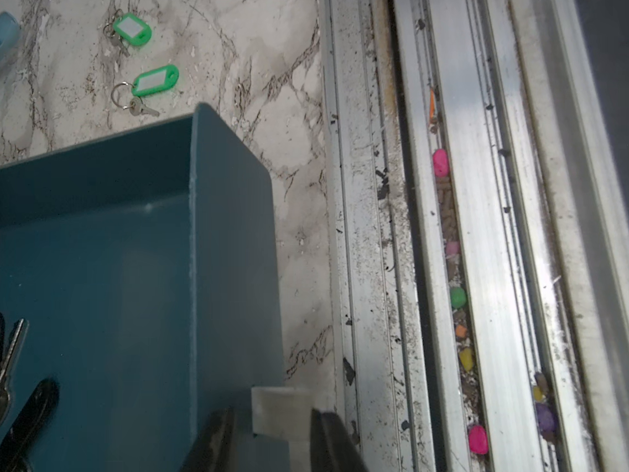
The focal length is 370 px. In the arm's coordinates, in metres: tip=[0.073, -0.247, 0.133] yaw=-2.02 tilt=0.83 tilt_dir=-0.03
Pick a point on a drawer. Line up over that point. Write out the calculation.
Drawer: pixel (101, 245)
Going straight down, the gripper lands at: (292, 412)
Error right in the image ≈ -0.123 m
Error up in the image ≈ 0.063 m
Image right, in the arm's axes = (cos(yaw), sin(yaw)) = (cos(-2.02), sin(-2.02)) = (-0.434, -0.901)
Image up, in the arm's axes = (-sin(yaw), cos(yaw)) = (0.901, -0.434)
Move = error right × image right + error up × image up = -0.123 × (-0.434, -0.901) + 0.063 × (0.901, -0.434) = (0.110, 0.083) m
New position = tip + move = (0.073, -0.247) + (0.110, 0.083) = (0.183, -0.164) m
Distance to move = √(0.110² + 0.083²) = 0.138 m
Lined up to begin with (within 0.02 m)? 0.138 ≥ 0.02, so no
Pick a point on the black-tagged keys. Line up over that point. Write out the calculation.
Black-tagged keys: pixel (3, 411)
Going straight down, the gripper lands at: (292, 412)
Error right in the image ≈ -0.177 m
Error up in the image ≈ -0.019 m
Image right, in the arm's axes = (cos(yaw), sin(yaw)) = (cos(-2.02), sin(-2.02)) = (-0.434, -0.901)
Image up, in the arm's axes = (-sin(yaw), cos(yaw)) = (0.901, -0.434)
Move = error right × image right + error up × image up = -0.177 × (-0.434, -0.901) + (-0.019) × (0.901, -0.434) = (0.060, 0.168) m
New position = tip + move = (0.073, -0.247) + (0.060, 0.168) = (0.133, -0.079) m
Distance to move = √(0.060² + 0.168²) = 0.178 m
Lined up to begin with (within 0.02 m)? 0.178 ≥ 0.02, so no
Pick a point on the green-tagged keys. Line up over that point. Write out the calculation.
Green-tagged keys: pixel (155, 80)
Going straight down, the gripper lands at: (292, 412)
Error right in the image ≈ -0.155 m
Error up in the image ≈ 0.208 m
Image right, in the arm's axes = (cos(yaw), sin(yaw)) = (cos(-2.02), sin(-2.02)) = (-0.434, -0.901)
Image up, in the arm's axes = (-sin(yaw), cos(yaw)) = (0.901, -0.434)
Move = error right × image right + error up × image up = -0.155 × (-0.434, -0.901) + 0.208 × (0.901, -0.434) = (0.255, 0.049) m
New position = tip + move = (0.073, -0.247) + (0.255, 0.049) = (0.328, -0.198) m
Distance to move = √(0.255² + 0.049²) = 0.260 m
Lined up to begin with (within 0.02 m)? 0.260 ≥ 0.02, so no
